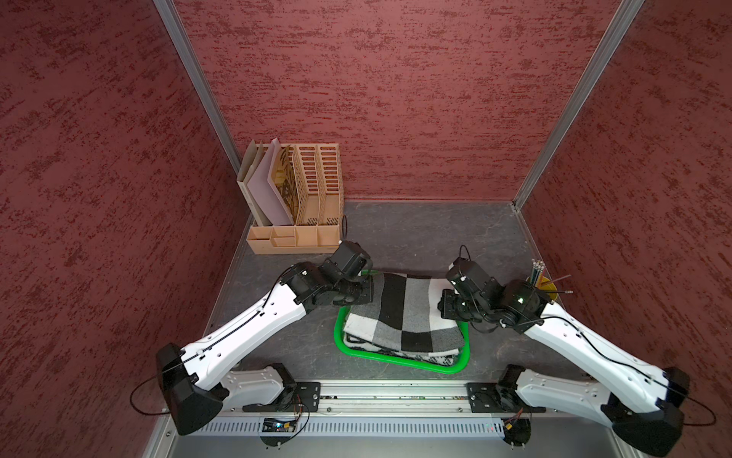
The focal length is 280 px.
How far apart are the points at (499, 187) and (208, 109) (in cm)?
116.2
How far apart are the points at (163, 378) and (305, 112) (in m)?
0.823
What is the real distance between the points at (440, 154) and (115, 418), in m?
1.179
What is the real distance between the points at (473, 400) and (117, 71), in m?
1.165
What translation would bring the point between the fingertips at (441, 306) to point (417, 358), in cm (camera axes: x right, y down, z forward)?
-6.1, 14.6, 2.1
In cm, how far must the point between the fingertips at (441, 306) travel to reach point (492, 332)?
16.4
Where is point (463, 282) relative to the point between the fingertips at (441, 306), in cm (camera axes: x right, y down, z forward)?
-0.3, -10.2, -19.0
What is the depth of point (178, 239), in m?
0.788
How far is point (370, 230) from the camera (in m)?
1.132
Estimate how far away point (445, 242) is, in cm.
110.5
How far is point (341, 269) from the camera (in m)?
0.532
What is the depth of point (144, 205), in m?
0.671
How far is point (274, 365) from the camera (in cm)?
66.6
